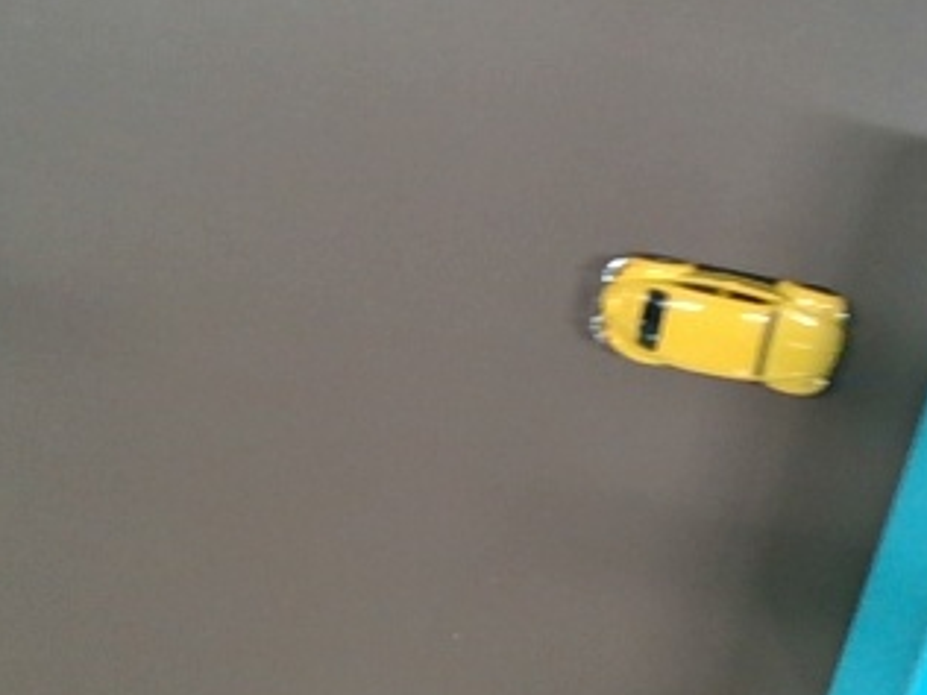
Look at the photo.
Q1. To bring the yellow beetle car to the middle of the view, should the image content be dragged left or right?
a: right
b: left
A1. b

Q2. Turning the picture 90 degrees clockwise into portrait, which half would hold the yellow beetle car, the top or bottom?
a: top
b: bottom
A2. b

